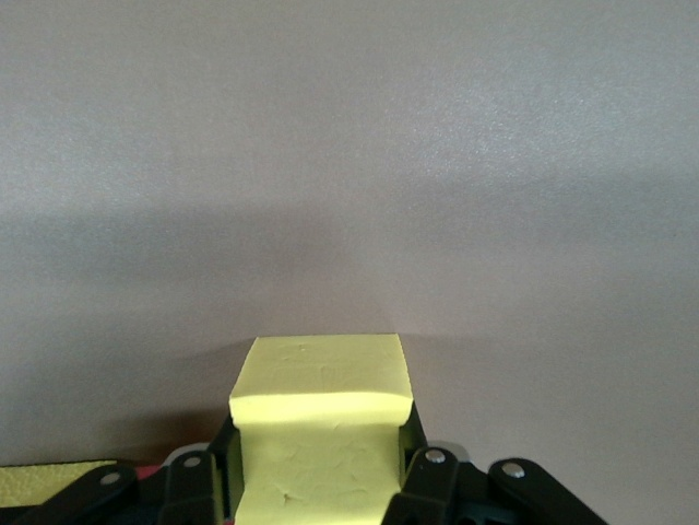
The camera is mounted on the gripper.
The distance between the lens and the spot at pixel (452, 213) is 181 mm.
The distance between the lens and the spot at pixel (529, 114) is 175 mm.
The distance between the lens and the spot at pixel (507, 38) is 170 mm.
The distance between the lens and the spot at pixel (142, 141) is 171 mm.
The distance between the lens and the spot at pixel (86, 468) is 193 mm.
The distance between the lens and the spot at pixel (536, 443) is 202 mm.
